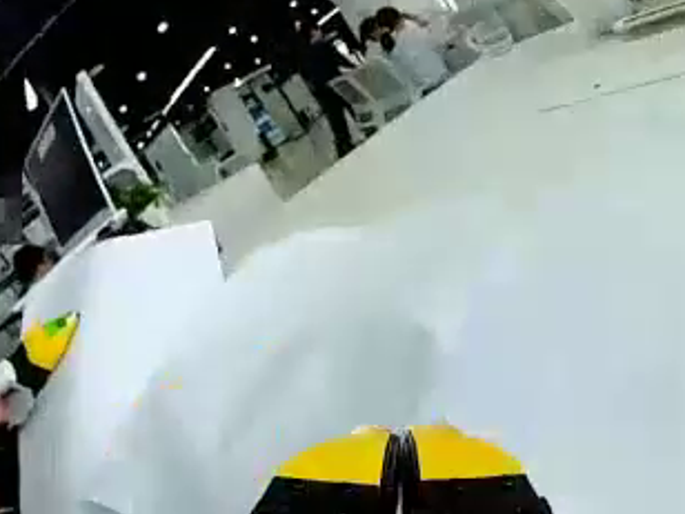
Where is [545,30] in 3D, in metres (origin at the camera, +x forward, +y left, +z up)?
(0.945, -0.477, 0.540)

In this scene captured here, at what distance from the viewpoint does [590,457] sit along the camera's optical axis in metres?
0.12

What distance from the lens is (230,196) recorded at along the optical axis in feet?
6.87

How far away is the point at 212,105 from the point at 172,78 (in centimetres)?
66.3

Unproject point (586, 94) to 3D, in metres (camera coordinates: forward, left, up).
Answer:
(0.392, -0.236, 0.157)

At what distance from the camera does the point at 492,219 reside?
0.952 feet

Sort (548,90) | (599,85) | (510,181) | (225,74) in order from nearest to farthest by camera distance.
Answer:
1. (510,181)
2. (599,85)
3. (548,90)
4. (225,74)

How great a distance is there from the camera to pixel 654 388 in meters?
0.12

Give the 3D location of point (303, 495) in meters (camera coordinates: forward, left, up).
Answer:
(0.086, 0.009, -0.048)

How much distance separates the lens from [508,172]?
34.3cm

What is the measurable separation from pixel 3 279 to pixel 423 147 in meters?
5.05

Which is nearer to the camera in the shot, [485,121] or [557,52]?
[485,121]

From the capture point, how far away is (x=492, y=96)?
2.011 ft

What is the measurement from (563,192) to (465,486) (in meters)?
0.23

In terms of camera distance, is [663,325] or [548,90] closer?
[663,325]

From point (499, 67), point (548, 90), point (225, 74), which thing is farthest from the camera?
point (225, 74)

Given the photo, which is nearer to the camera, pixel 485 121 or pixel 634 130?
pixel 634 130

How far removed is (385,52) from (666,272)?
3.24 meters

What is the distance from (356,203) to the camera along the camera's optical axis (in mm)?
519

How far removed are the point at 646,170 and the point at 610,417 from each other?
0.549ft

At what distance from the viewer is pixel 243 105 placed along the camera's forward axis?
18.429 ft

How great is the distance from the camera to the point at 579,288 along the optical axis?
0.600 ft
